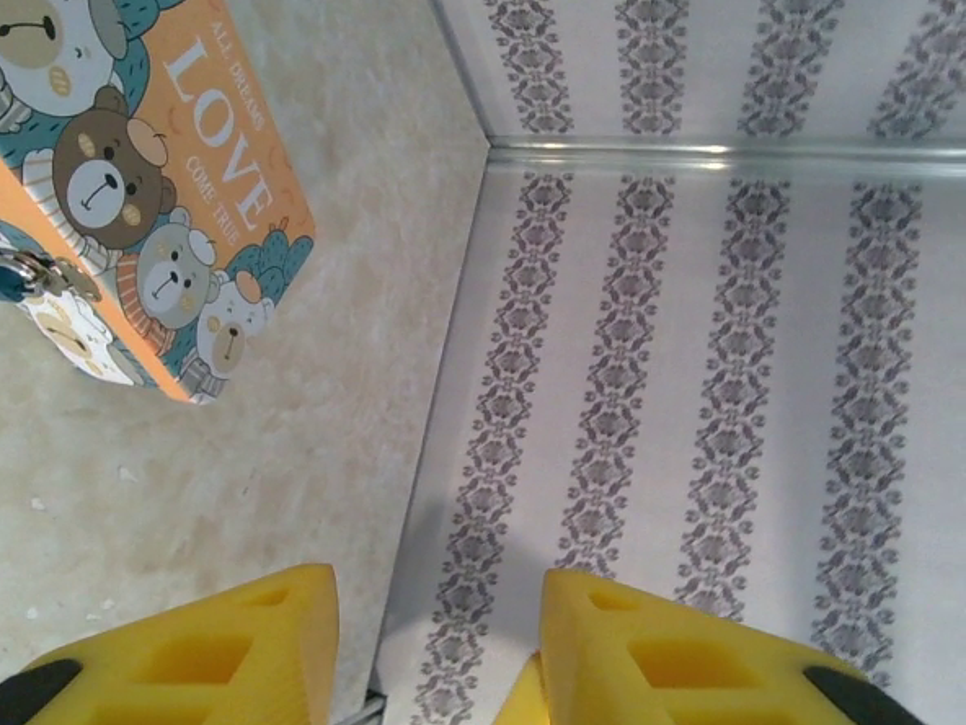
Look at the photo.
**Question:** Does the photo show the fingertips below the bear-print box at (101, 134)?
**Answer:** yes

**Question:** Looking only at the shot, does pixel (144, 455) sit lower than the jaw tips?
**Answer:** no

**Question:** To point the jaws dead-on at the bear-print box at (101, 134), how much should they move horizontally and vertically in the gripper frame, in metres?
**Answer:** 0.121m left; 0.045m up

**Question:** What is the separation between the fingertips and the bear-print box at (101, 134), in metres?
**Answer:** 0.214m

